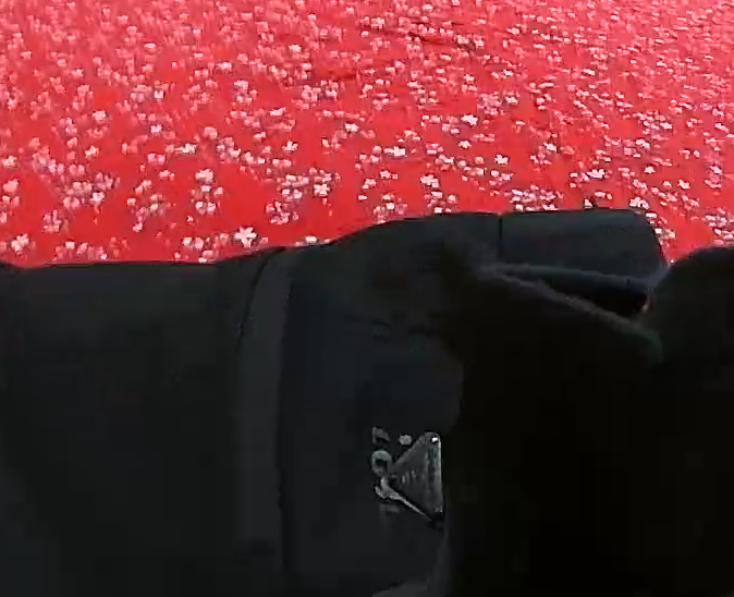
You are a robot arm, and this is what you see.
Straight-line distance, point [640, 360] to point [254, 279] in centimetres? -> 21.1 cm
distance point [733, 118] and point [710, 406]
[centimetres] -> 58.3 cm
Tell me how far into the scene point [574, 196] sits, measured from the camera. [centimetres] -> 39.1 cm
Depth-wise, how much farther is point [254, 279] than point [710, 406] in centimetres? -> 20.3 cm
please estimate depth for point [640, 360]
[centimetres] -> 6.0 cm
